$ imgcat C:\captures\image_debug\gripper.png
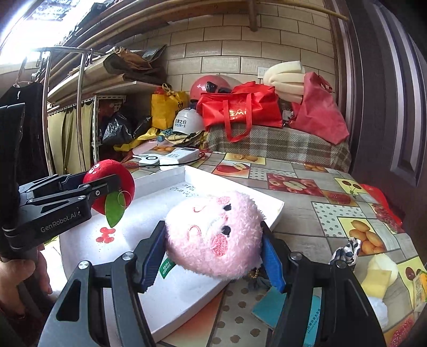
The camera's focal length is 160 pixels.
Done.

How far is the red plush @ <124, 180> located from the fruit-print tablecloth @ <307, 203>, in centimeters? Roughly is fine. 36 centimetres
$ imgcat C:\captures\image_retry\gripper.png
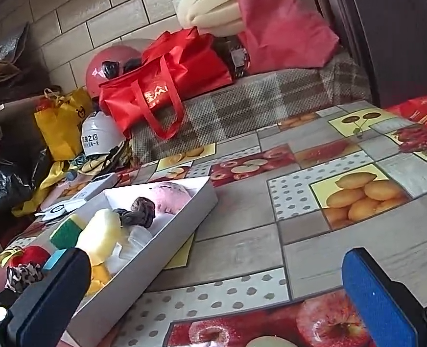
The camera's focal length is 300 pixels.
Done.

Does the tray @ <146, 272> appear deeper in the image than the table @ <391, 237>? yes
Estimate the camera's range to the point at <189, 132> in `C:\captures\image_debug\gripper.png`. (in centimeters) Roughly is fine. 89 centimetres
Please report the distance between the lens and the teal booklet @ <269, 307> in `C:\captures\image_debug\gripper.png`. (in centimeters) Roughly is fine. 11 centimetres
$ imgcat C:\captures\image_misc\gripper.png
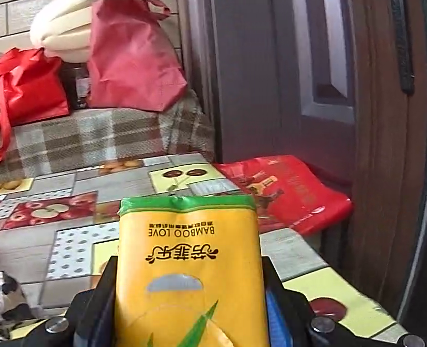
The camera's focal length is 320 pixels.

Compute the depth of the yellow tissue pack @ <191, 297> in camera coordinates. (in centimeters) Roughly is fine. 9 centimetres
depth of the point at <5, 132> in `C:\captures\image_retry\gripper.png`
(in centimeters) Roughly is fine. 119 centimetres
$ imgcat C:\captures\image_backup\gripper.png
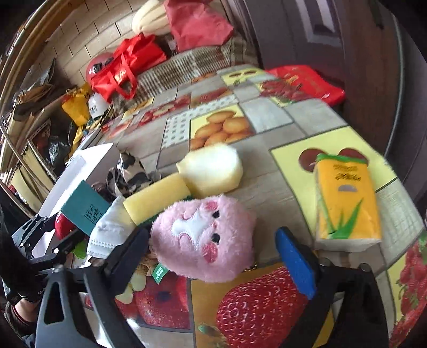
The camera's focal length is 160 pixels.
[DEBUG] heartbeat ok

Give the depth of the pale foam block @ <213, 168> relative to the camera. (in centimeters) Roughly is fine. 16 centimetres
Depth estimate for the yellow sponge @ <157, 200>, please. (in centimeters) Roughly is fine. 14 centimetres
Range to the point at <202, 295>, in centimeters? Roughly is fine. 11 centimetres
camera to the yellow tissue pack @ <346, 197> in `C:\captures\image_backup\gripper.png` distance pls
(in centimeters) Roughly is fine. 8 centimetres
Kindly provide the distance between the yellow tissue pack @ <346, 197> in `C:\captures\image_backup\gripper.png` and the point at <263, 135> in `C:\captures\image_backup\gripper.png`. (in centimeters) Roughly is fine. 14 centimetres
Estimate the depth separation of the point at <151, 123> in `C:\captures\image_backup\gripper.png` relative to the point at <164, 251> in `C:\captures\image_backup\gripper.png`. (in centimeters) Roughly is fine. 27 centimetres
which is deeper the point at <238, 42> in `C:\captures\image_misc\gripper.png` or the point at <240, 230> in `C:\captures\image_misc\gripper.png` the point at <238, 42> in `C:\captures\image_misc\gripper.png`
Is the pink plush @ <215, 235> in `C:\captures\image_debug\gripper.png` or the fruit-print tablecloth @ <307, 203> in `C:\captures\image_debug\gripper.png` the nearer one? the pink plush
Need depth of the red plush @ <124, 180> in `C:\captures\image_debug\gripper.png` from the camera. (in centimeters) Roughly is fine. 18 centimetres
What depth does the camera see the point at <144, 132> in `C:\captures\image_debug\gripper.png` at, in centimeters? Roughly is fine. 94 centimetres
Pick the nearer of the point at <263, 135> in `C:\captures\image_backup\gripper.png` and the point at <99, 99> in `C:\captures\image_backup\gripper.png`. the point at <263, 135> in `C:\captures\image_backup\gripper.png`
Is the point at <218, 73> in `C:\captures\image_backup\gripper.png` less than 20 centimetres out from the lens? no
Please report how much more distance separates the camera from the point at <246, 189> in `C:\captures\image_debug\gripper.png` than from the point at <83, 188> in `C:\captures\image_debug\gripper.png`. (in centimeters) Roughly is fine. 18 centimetres
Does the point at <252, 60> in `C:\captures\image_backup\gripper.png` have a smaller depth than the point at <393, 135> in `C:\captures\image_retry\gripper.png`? no
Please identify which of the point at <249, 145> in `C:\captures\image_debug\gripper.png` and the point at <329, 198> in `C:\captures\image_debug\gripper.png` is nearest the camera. the point at <329, 198> in `C:\captures\image_debug\gripper.png`
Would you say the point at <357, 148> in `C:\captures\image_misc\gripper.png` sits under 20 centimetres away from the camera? no
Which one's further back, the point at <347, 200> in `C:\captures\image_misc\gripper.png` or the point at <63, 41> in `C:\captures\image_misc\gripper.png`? the point at <63, 41> in `C:\captures\image_misc\gripper.png`
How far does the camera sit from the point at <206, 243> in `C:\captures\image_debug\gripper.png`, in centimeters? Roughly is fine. 9 centimetres
